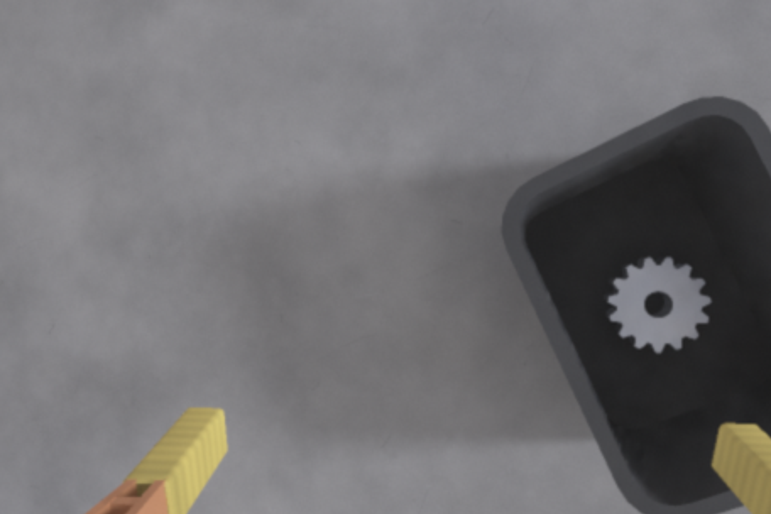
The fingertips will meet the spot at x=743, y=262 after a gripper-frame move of 10.6 centimeters to the right, 1.8 centimeters up and 8.4 centimeters forward.
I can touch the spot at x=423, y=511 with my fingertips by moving 1.2 centimeters to the left, 10.7 centimeters down and 10.0 centimeters forward.
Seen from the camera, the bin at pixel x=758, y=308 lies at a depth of 19.2 centimeters.
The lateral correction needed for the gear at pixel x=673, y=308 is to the right.
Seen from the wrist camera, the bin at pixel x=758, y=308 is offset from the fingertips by 11.6 centimeters to the right.
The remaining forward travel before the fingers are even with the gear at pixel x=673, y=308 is 8.7 centimeters.
